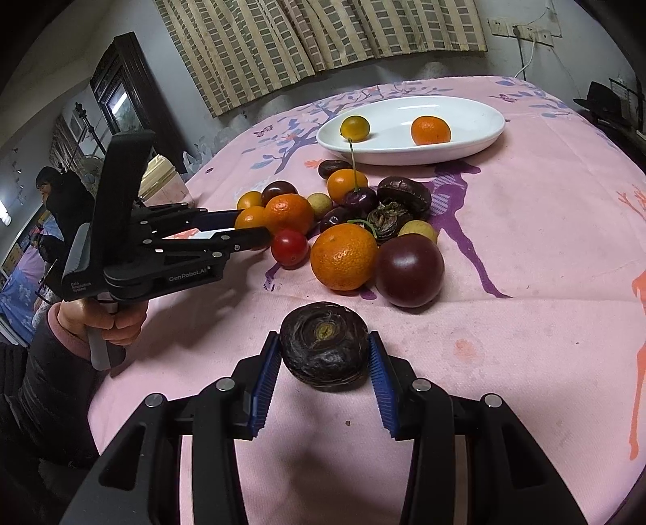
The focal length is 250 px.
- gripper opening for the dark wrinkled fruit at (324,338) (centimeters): 4
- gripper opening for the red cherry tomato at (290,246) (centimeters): 3
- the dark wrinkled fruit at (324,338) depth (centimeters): 11
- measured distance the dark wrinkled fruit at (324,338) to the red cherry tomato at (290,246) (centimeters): 9
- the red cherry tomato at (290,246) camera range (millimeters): 185
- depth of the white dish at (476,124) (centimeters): 25
